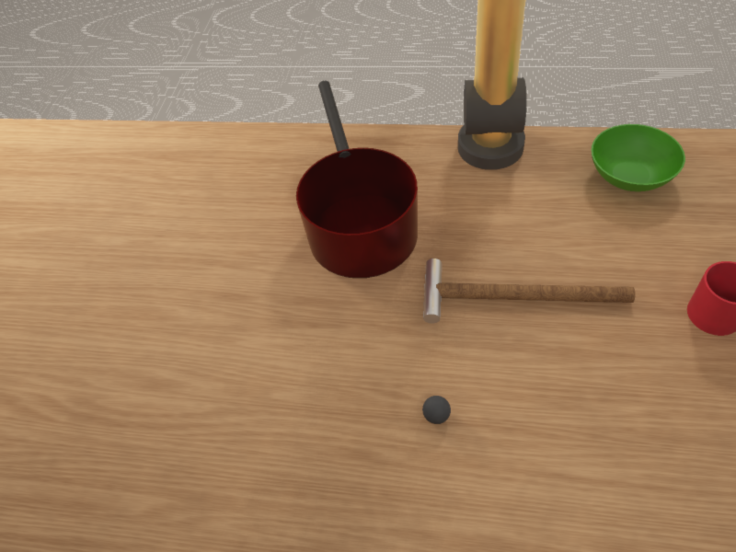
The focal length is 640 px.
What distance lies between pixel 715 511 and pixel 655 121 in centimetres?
164.9

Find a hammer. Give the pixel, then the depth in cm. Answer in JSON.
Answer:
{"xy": [511, 292], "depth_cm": 100.5}

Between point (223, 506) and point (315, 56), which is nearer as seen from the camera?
point (223, 506)

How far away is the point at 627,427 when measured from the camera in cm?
88.0

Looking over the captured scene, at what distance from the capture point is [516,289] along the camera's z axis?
1.005 m

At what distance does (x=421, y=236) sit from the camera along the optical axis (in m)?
1.121

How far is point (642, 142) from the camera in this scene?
46.25 inches

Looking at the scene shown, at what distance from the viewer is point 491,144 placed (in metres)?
1.185

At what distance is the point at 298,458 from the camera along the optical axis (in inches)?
35.27

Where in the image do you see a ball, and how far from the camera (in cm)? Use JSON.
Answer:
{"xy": [436, 409], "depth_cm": 88.0}

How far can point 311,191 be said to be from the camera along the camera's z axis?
1114mm

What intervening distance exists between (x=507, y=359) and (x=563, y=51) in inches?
72.33

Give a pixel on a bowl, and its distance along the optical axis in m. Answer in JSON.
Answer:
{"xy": [637, 156], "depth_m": 1.181}

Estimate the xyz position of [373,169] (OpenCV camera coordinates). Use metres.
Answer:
(0.009, -0.189, 1.136)

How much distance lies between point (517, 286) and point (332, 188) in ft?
1.238

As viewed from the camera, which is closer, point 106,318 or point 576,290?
point 576,290

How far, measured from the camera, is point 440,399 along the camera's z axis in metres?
0.889

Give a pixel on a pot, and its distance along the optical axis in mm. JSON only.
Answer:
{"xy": [358, 205], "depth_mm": 1175}

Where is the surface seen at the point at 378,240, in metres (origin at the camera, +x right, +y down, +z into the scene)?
(0.017, -0.056, 1.005)

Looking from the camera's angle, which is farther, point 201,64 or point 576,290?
point 201,64

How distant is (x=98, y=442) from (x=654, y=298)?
87.3cm
